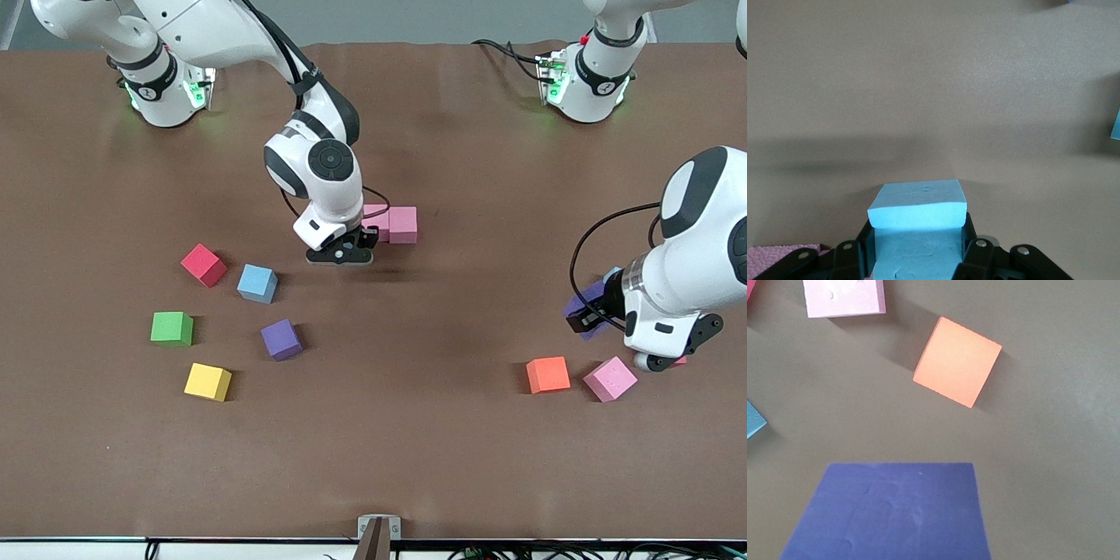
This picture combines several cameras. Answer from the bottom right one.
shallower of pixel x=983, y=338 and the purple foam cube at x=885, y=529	the purple foam cube at x=885, y=529
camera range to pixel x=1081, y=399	40.4 cm
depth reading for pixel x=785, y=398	39.9 cm
